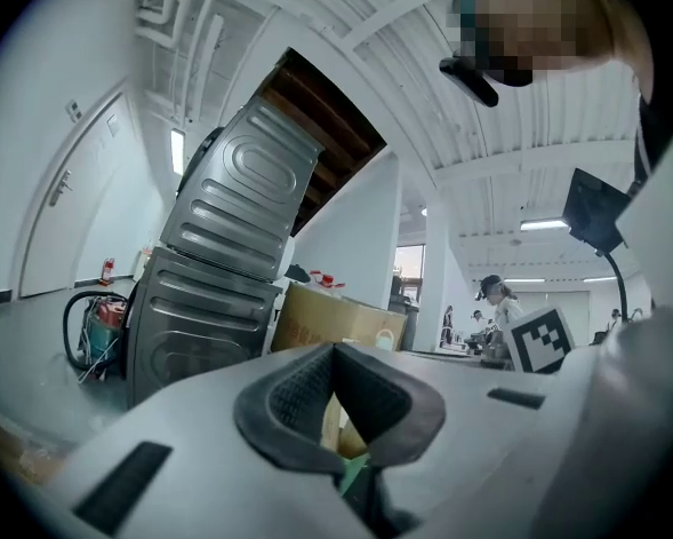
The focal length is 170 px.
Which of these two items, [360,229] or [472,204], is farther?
[472,204]

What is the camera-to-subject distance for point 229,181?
553 mm

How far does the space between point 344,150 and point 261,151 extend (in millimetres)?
1304

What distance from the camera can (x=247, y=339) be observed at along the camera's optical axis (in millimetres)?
625

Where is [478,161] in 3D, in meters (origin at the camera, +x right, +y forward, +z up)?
(1.625, 1.435, 1.208)

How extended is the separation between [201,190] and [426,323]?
7.138 ft

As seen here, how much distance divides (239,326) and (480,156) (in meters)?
2.641

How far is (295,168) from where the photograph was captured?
29.73 inches

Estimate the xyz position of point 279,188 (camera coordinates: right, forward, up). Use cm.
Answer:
(-25.7, 70.6, 36.4)

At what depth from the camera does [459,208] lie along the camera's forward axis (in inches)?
95.35

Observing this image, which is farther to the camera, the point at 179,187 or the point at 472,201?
the point at 472,201

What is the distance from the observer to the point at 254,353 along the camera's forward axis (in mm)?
642

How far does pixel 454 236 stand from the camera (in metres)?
3.195

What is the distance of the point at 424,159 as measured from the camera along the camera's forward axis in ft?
4.907

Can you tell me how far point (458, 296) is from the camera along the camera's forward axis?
4.329 metres

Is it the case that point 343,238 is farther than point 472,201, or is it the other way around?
point 472,201

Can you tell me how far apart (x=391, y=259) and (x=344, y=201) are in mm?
1023

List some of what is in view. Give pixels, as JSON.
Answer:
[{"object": "cup", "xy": [355, 472]}]
